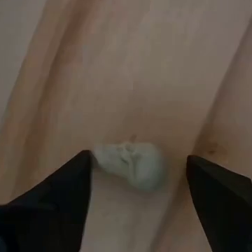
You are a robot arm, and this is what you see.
[INFO] distance from fingertips to the pale skull-like trinket at (x=131, y=165) (mm): 12
